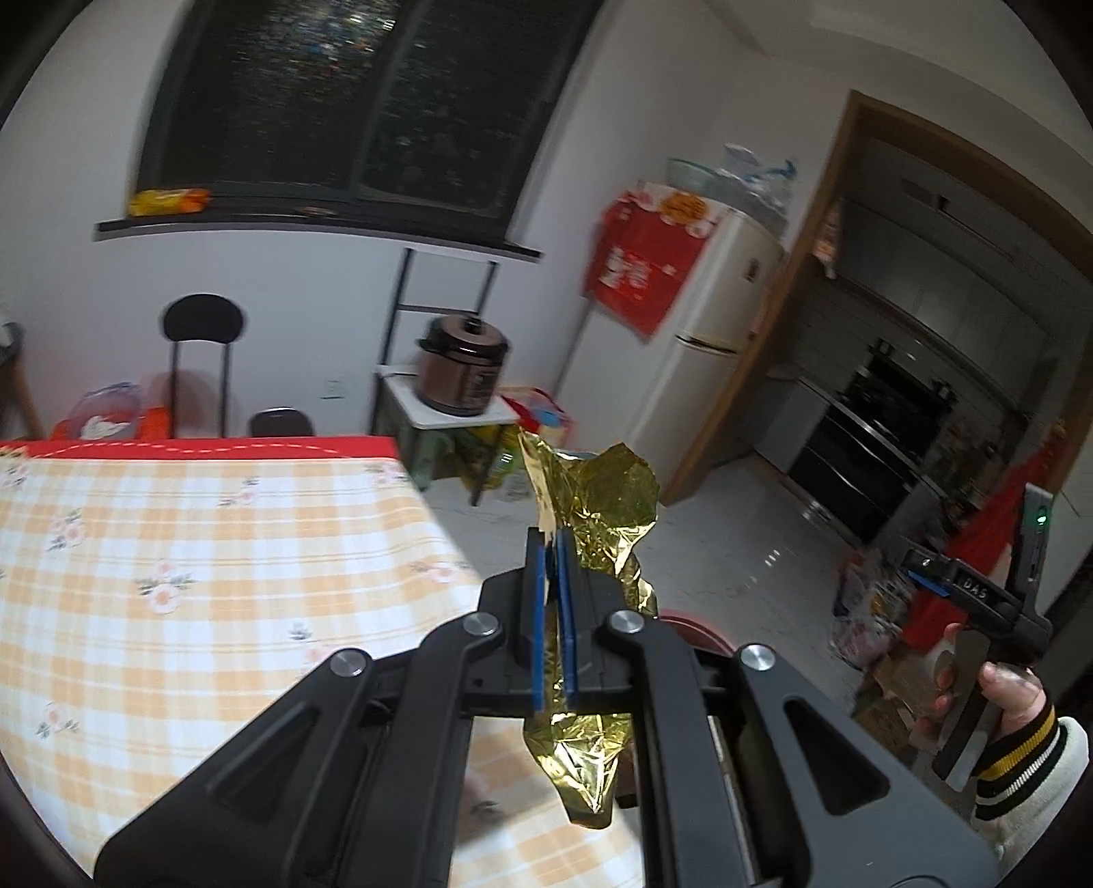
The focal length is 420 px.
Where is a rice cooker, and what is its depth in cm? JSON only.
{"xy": [461, 358], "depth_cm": 118.1}
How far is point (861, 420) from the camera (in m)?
2.415
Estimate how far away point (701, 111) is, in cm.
142.9
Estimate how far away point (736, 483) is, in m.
2.609
